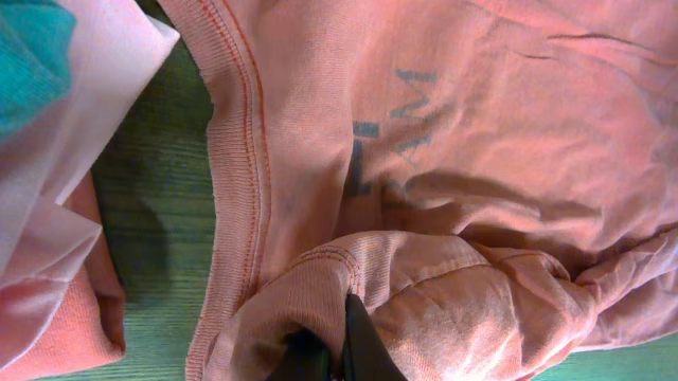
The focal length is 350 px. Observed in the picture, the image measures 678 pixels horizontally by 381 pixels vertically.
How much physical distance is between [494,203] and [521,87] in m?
0.07

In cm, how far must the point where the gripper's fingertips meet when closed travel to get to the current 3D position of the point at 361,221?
8.5

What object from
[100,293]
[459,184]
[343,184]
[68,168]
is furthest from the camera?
[459,184]

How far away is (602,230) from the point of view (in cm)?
25.2

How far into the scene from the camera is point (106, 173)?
0.13 metres

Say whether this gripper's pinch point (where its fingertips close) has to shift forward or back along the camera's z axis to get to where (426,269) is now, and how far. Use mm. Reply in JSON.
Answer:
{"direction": "forward", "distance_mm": 61}

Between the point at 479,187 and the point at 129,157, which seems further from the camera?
the point at 479,187

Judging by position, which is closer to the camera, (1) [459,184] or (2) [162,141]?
(2) [162,141]

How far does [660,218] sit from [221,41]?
1.129 ft

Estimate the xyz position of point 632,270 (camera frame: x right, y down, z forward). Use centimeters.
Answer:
(22.4, 6.1, 26.0)

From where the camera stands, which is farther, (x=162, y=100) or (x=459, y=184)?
(x=459, y=184)

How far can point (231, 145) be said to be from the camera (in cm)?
13.9

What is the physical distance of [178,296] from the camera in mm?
151

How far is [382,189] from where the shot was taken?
179mm

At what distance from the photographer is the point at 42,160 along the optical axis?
0.08 m

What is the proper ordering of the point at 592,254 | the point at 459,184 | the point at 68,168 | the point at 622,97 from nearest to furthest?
the point at 68,168, the point at 459,184, the point at 622,97, the point at 592,254

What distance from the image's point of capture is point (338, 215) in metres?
0.17

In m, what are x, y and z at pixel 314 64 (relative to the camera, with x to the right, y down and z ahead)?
(-0.010, -0.051, 0.137)

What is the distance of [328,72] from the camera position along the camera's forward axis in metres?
0.14

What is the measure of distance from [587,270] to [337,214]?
0.21 meters

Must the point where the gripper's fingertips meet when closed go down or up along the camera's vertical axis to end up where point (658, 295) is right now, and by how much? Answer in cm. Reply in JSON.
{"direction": "down", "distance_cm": 5.3}

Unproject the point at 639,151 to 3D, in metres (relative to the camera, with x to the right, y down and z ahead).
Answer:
(0.219, -0.029, 0.249)

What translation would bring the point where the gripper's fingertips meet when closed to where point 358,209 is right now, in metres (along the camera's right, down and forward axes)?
(0.010, -0.025, 0.081)

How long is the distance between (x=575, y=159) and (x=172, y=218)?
9.62 inches

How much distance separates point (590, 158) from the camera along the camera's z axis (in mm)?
232

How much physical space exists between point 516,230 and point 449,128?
87 millimetres

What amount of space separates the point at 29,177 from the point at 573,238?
0.29m
